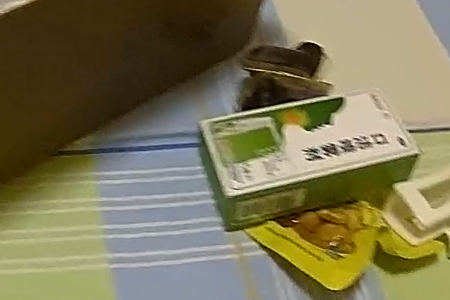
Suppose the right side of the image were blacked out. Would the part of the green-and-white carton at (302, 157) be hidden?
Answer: yes
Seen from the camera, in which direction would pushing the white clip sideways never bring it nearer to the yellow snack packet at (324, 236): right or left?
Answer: right
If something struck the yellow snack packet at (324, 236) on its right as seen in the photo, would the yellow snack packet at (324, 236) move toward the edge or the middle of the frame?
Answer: the middle
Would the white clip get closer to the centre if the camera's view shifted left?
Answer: no
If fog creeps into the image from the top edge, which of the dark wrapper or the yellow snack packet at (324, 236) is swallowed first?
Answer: the dark wrapper
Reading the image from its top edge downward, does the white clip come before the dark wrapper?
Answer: no
